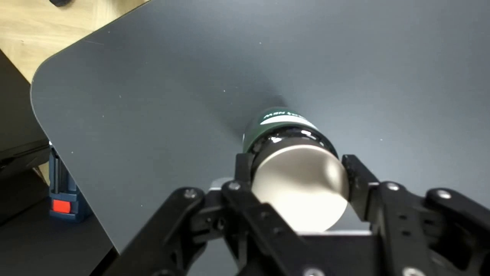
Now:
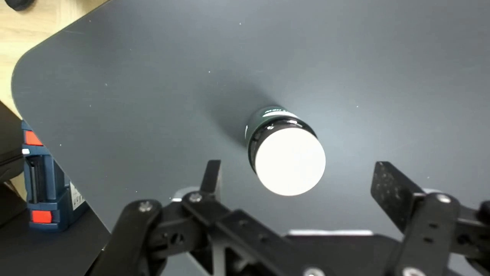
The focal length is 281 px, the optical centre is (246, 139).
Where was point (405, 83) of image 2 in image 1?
[439, 119]
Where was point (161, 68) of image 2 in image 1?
[175, 84]
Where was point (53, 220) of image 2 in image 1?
[71, 211]
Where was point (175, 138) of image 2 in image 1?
[184, 156]
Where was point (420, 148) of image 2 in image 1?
hidden
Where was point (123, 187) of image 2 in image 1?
[128, 200]
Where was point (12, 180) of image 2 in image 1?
[40, 166]
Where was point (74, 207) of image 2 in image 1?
hidden
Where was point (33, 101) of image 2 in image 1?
[48, 107]
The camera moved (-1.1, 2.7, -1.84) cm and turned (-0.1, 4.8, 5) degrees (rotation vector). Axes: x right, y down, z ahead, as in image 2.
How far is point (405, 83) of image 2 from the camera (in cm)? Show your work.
Same point in image 1: (439, 119)
Lens distortion: small
Corrected for the turn = (439, 119) rotated by (0.1, -4.8, -5) degrees = (404, 105)
Shift in y = 105 - 83 = 22 px
Pixels from centre = 105 - 139 = -34 px
Depth = (focal length * move down - pixels from centre * move ahead) / shift = (281 * 2.7 - (-34) * (-1.84)) / 22 = (758.7 - 62.56) / 22 = 696.14 / 22 = 31.6 cm
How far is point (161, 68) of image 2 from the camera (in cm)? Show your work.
Same point in image 1: (175, 84)
Lens distortion: small
Corrected for the turn = (175, 84) rotated by (0.1, -4.8, -5) degrees = (145, 90)
Shift in y = 90 - 68 = 22 px
Pixels from centre = 90 - 139 = -49 px
Depth = (focal length * move down - pixels from centre * move ahead) / shift = (281 * 2.7 - (-49) * (-1.84)) / 22 = (758.7 - 90.16) / 22 = 668.54 / 22 = 30.4 cm
